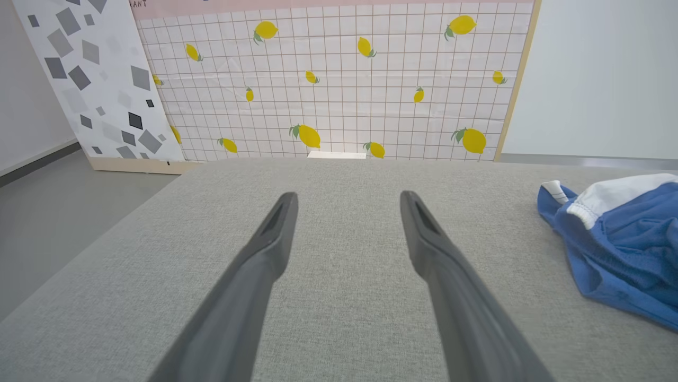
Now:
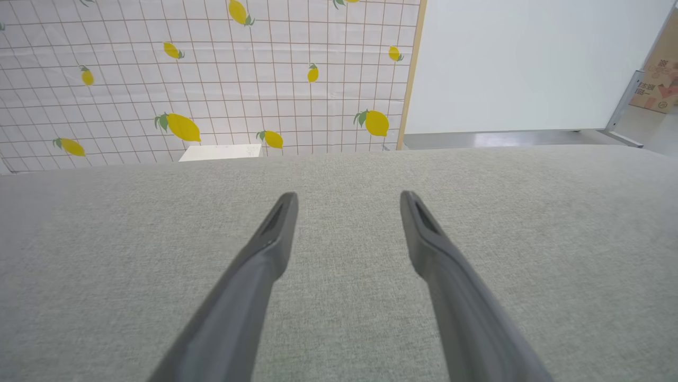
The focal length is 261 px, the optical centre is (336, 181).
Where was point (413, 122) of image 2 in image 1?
[514, 142]
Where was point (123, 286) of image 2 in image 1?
[336, 217]
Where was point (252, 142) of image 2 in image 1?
[359, 151]
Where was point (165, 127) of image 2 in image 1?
[296, 135]
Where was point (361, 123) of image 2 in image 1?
[458, 140]
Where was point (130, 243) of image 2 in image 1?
[330, 197]
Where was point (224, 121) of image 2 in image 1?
[340, 133]
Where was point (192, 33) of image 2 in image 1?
[327, 64]
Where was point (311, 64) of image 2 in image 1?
[418, 88]
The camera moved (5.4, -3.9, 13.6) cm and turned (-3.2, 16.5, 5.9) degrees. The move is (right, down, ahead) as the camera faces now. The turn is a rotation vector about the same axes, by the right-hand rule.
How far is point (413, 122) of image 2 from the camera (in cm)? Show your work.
In image 1: (514, 142)
Lens distortion: small
With the camera's turn undone = (514, 142) rotated by (3.2, -16.5, -5.9) degrees = (416, 121)
Parallax in x = 416 − 413 = 3 px, too small to triangulate
Depth by eye ≈ 105.9 cm
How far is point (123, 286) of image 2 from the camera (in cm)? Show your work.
In image 1: (336, 217)
Lens distortion: too large to triangulate
Depth by eye ≈ 16.5 cm
